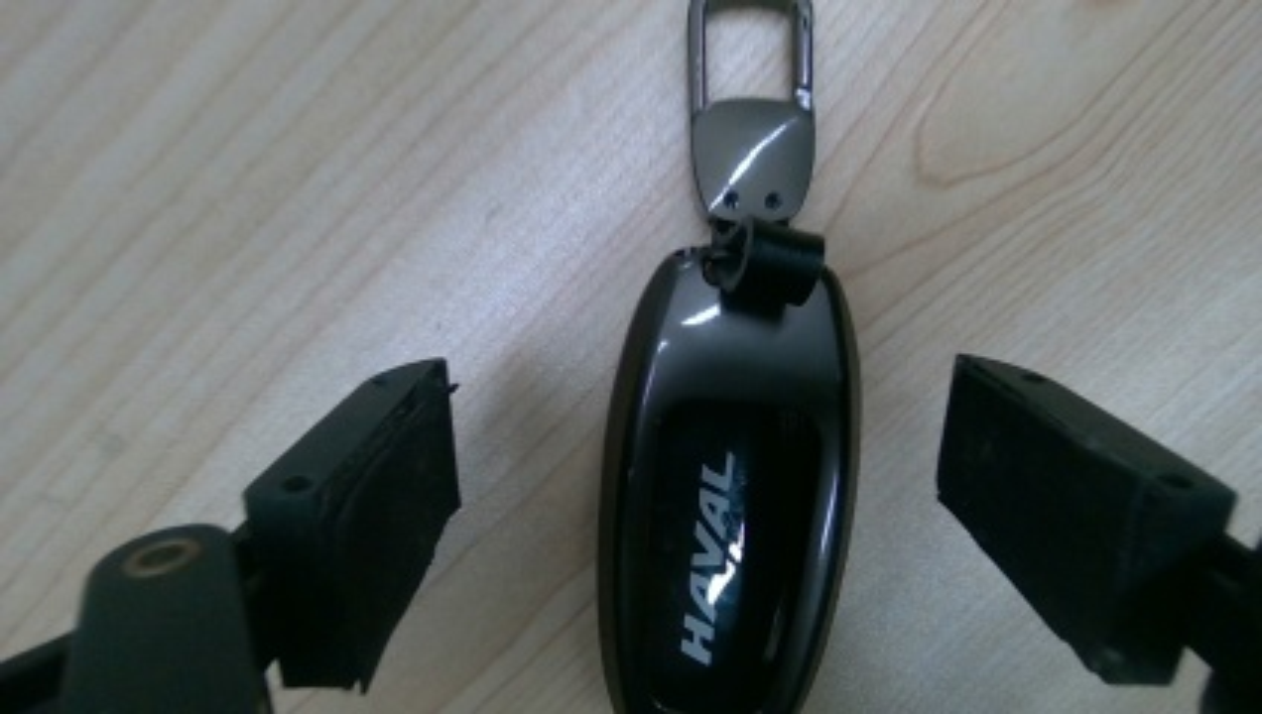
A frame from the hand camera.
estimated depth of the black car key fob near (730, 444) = 10.7 cm
